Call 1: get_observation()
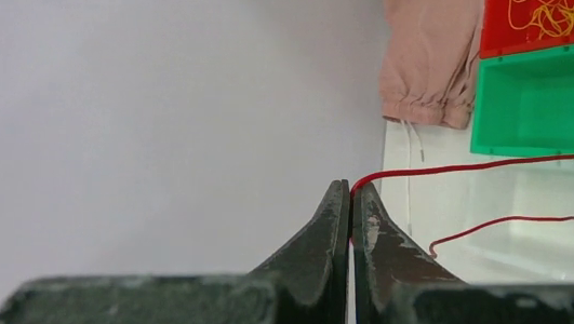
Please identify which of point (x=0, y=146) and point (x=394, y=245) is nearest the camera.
Point (x=394, y=245) is closer.
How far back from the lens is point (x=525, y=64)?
Somewhere near 19.7 inches.
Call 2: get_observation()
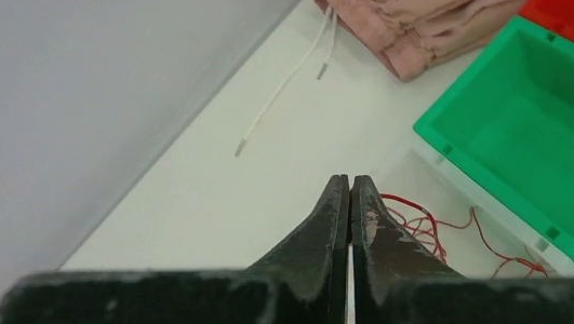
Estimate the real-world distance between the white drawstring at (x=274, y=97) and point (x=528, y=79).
About 10.8 inches, straight-line.
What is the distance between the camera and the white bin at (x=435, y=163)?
It's about 12.6 inches away.
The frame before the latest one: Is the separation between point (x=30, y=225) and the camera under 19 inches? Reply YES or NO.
NO
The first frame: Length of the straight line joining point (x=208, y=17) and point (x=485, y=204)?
Close to 19.9 inches.
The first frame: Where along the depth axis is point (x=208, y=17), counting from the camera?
I'd say 29.3 inches.
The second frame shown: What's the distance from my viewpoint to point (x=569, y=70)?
Roughly 12.2 inches from the viewpoint.
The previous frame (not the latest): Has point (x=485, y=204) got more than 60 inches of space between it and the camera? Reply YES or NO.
NO
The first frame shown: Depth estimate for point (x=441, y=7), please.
I'd estimate 27.4 inches.
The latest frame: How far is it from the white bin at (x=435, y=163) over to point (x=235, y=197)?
Approximately 9.9 inches.
